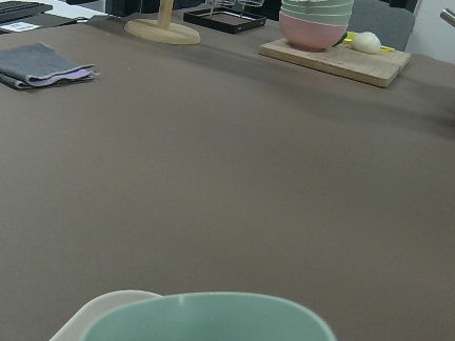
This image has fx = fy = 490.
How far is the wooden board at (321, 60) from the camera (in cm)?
90.4
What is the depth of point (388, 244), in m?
0.383
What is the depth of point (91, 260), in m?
0.313
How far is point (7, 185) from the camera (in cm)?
37.8
